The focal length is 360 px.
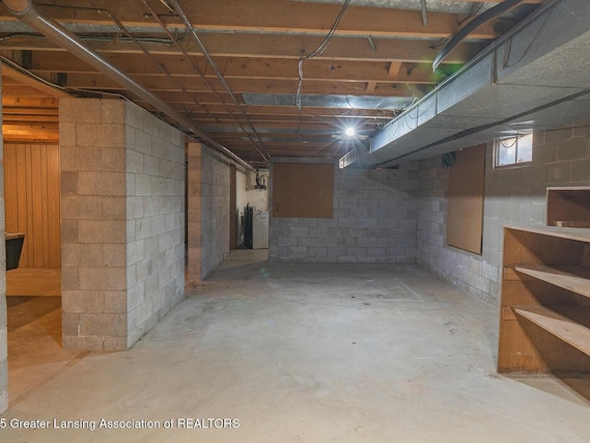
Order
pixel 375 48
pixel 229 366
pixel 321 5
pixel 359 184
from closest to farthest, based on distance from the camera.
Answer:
1. pixel 321 5
2. pixel 375 48
3. pixel 229 366
4. pixel 359 184

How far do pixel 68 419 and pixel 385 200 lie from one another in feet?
19.8

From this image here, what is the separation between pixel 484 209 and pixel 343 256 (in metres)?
3.15

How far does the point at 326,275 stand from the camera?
5.88 m

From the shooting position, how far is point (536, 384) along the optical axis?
7.89 ft

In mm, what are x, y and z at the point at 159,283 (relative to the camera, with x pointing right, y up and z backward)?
(-1387, -637, -3701)

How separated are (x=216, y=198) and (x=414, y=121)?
417cm

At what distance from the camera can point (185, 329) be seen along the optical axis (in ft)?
11.3

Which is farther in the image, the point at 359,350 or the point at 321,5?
the point at 359,350

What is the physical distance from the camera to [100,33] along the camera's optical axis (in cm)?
218

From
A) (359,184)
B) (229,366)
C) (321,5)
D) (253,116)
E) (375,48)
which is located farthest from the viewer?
(359,184)

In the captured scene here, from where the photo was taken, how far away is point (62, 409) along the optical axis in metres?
2.17

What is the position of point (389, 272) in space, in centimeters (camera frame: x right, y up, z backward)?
(165, -89, -614)

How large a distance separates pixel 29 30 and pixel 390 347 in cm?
332

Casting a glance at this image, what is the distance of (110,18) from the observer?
1.88m

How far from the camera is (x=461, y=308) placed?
409 centimetres

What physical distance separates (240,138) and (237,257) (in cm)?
310

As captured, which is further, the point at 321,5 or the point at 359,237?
the point at 359,237

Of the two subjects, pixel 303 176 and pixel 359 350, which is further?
pixel 303 176

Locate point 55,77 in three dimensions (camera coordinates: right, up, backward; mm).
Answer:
(-1779, 1073, -2720)

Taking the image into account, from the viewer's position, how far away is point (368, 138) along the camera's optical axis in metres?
4.80

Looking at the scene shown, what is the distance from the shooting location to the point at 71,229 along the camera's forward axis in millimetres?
2968

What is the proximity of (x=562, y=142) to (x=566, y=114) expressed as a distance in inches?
25.5
